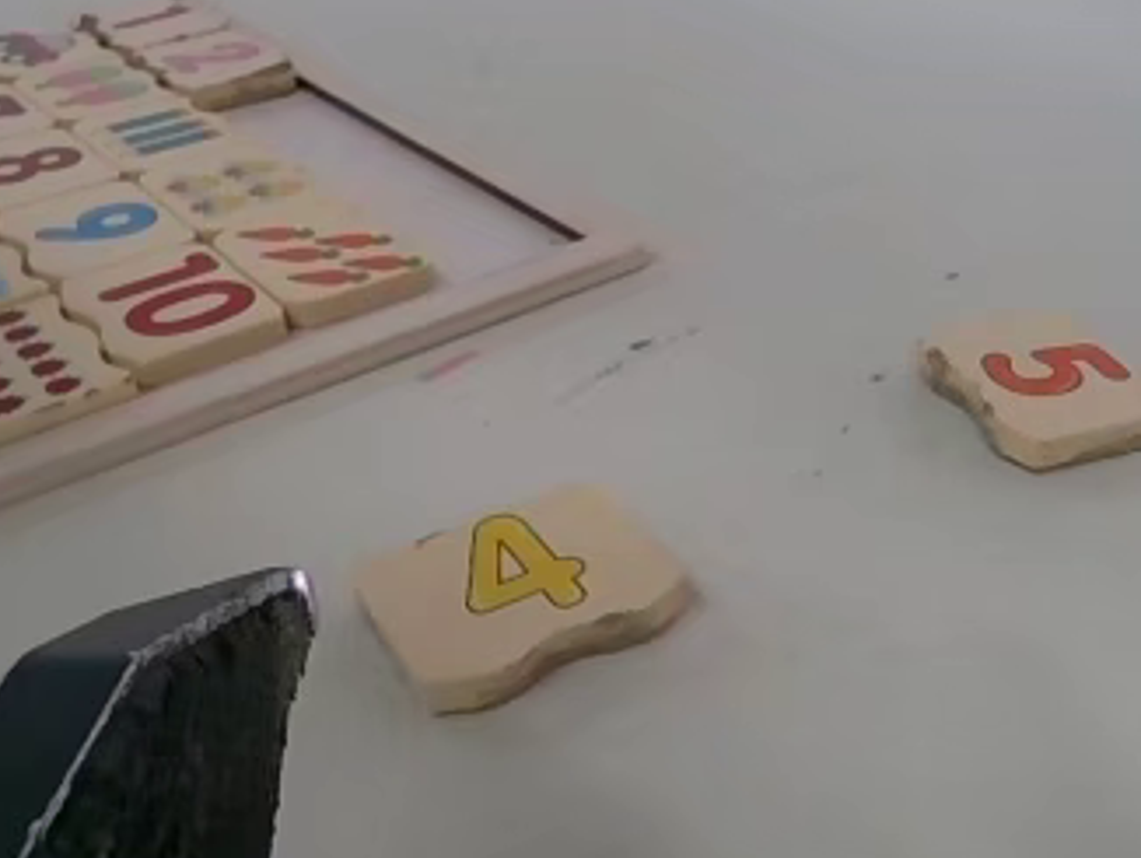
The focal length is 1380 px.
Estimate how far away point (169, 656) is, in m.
0.078
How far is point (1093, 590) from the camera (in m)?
0.177
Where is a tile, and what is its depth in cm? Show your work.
Pixel: (554, 583)
Endpoints: (390, 649), (657, 542)
Span in pixels = sqrt((657 - 390)^2 + (649 - 542)^2) = 288 px
Actual span: about 3.6 cm
Depth = focal length * actual span / span in pixels = 1380 * 3.6 / 288 = 17.2 cm
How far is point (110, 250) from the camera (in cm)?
24.4
